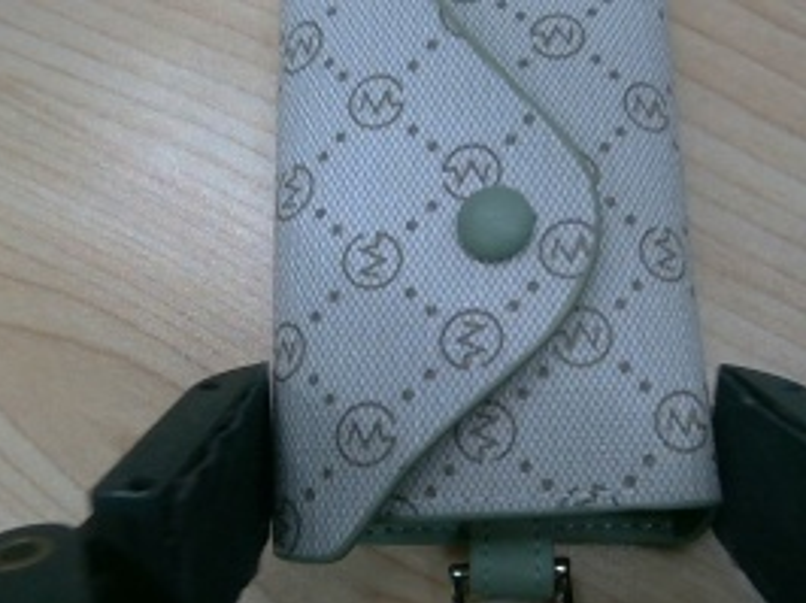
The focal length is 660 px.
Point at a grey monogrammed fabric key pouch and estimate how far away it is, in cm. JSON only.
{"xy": [492, 395], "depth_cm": 8.0}
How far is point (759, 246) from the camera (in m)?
0.115
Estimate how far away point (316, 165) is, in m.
0.097
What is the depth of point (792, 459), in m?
0.074
